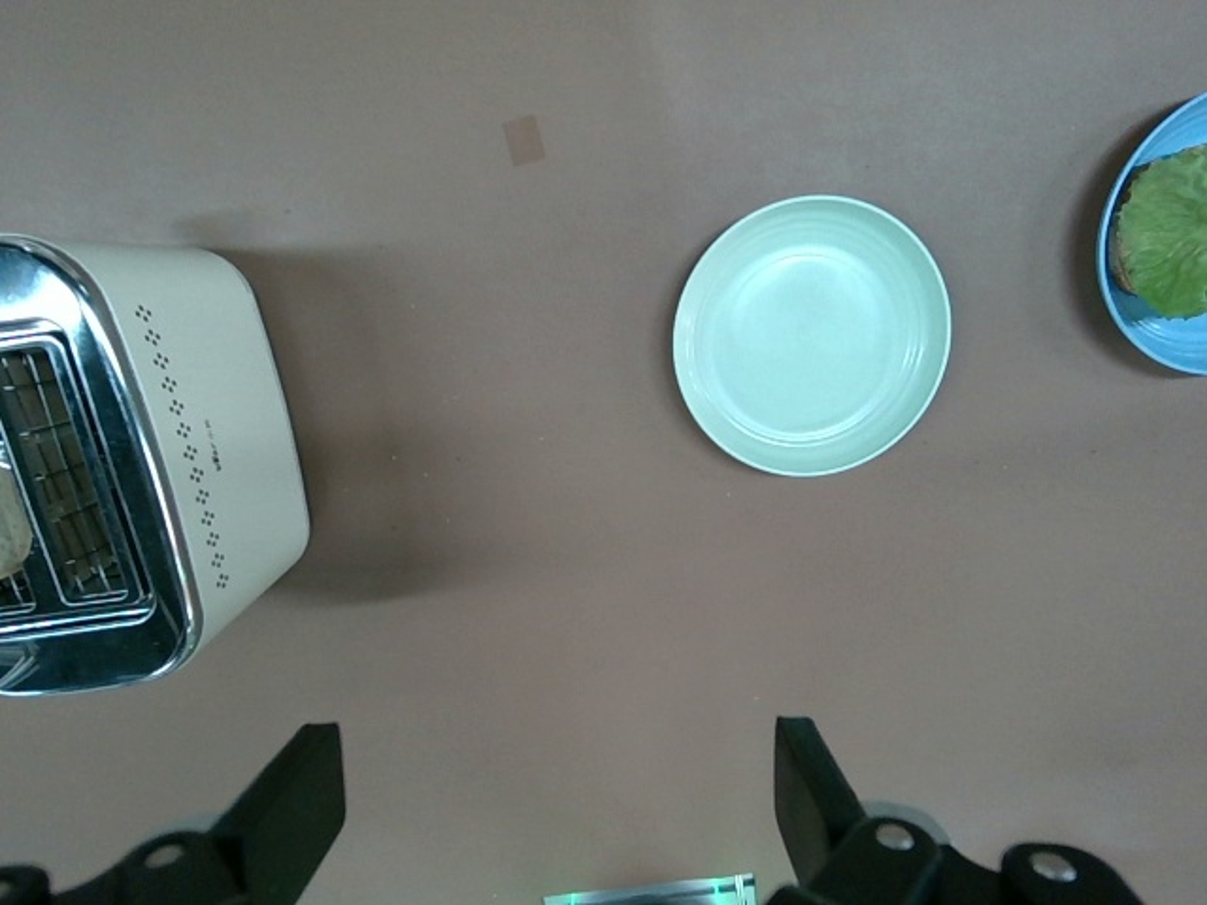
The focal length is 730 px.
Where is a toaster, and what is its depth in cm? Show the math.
Location: (229, 455)
Edge pixels: (155, 249), (155, 677)
Size in the image = 677 − 249 = 428 px
Actual size ≈ 25.1 cm
Depth = focal length × actual size / size in the image = 730 × 25.1 / 428 = 42.8 cm
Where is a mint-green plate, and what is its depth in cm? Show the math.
Location: (811, 338)
Edge pixels: (811, 195), (811, 476)
Size in the image = 476 − 195 = 281 px
Actual size ≈ 20.1 cm
Depth = focal length × actual size / size in the image = 730 × 20.1 / 281 = 52.2 cm
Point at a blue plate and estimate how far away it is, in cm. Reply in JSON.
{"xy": [1132, 304], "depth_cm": 52.7}
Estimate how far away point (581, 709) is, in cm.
62.0
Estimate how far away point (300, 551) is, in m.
0.557
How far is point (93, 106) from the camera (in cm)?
50.2
